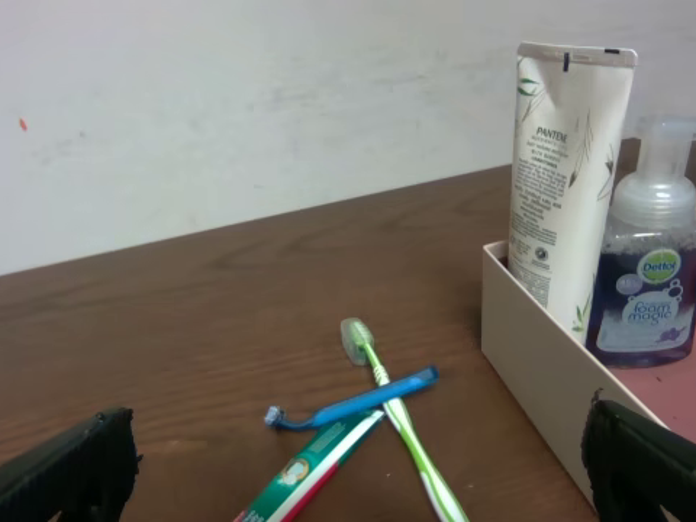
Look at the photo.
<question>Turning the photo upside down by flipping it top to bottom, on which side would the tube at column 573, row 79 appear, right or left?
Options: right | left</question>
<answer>right</answer>
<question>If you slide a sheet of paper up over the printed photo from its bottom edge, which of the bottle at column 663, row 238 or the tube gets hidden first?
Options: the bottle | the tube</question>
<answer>the bottle</answer>
